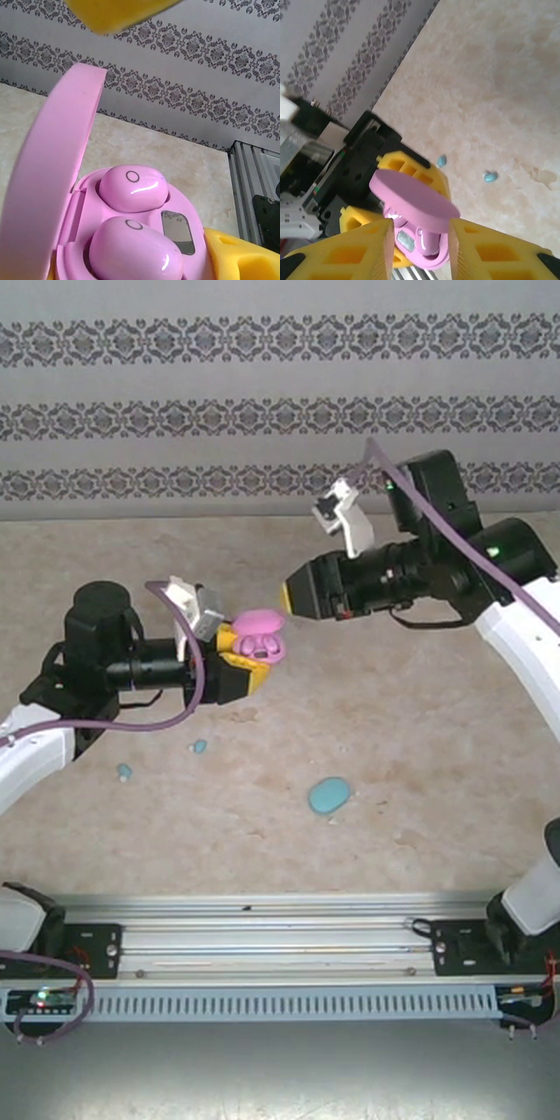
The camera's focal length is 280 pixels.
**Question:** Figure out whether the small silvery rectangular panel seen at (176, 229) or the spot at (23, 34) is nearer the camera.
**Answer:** small silvery rectangular panel seen at (176, 229)

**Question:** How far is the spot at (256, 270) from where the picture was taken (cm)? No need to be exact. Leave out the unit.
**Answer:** 7

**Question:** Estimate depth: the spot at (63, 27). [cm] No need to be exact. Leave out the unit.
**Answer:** 69

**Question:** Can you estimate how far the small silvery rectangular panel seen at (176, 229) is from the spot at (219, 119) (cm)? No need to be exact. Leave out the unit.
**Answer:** 70

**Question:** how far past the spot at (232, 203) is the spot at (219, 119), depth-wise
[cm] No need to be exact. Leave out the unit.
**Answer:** 19

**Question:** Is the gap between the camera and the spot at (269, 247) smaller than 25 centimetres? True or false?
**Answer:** false

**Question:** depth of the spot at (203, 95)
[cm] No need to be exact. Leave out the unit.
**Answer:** 71

